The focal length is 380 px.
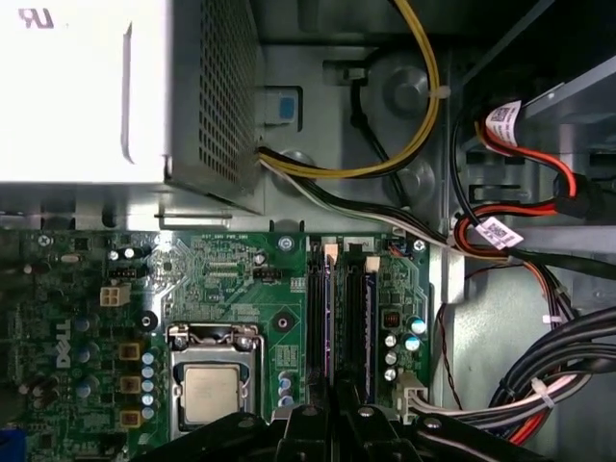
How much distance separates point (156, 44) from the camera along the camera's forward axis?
0.217ft

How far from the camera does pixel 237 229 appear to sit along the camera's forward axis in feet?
0.703

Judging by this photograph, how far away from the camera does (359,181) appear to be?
0.215 metres

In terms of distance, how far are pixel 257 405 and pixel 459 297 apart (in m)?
0.127

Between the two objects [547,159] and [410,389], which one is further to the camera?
[410,389]

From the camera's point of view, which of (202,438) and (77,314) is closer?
(202,438)

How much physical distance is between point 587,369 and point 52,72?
0.642ft

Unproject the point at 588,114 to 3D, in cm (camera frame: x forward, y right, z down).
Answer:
(14.3, 10.6, -4.6)

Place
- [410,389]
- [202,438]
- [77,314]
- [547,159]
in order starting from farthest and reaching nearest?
[77,314] > [410,389] > [547,159] > [202,438]

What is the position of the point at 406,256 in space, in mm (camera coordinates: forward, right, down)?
(208, 54, 12)

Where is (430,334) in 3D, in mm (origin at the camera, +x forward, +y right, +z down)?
(213, 69, 56)

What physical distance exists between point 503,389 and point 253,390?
12.3cm

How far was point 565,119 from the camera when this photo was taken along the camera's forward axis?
0.152 meters

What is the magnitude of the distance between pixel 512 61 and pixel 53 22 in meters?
0.172

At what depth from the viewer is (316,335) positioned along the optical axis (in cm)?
20.3

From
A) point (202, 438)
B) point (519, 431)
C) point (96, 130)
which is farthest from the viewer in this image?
point (519, 431)

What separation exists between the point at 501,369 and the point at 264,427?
0.176m

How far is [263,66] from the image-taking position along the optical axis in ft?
0.682

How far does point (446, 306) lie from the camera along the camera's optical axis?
221mm

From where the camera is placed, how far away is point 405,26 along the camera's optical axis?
7.67 inches

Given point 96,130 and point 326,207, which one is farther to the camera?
point 326,207

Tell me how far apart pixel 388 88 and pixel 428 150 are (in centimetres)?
4.3

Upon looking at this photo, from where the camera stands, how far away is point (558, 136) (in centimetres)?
17.5
